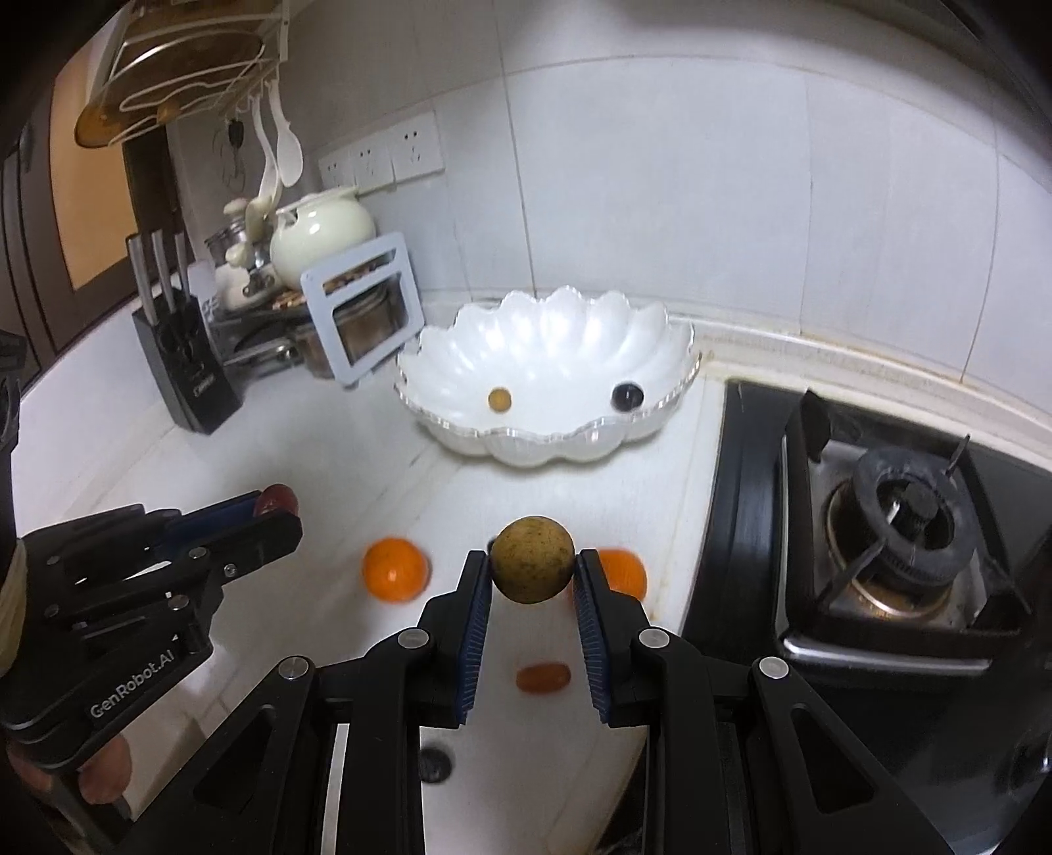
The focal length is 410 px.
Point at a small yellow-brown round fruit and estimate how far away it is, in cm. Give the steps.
Pixel: (531, 556)
Edge pixels: (527, 517), (539, 602)
Apparent size = √((539 − 527)² + (602 − 517)²) = 86 px
Actual size ≈ 2.6 cm
Depth = focal length × actual size ÷ apparent size = 410 × 2.6 ÷ 86 = 12.4 cm
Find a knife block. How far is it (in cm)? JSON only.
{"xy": [198, 396], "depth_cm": 45.2}
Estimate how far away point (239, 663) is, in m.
0.211
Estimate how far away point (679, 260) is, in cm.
40.0
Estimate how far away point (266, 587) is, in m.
0.266
